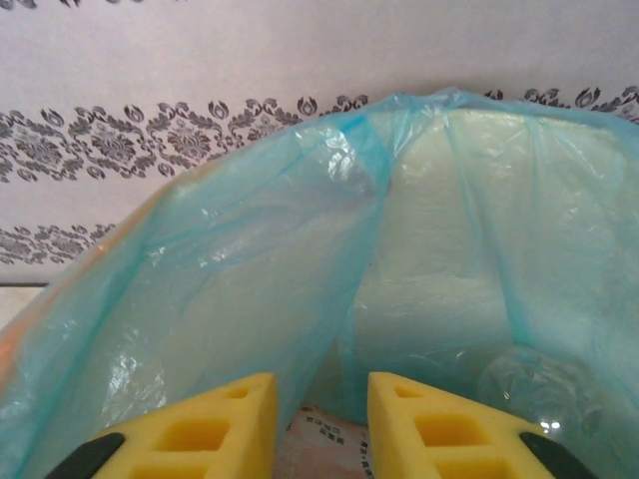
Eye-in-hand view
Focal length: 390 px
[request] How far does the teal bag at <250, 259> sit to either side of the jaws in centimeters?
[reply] left 2.7 centimeters
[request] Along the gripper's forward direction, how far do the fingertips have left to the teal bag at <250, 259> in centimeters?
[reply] 6.5 centimeters
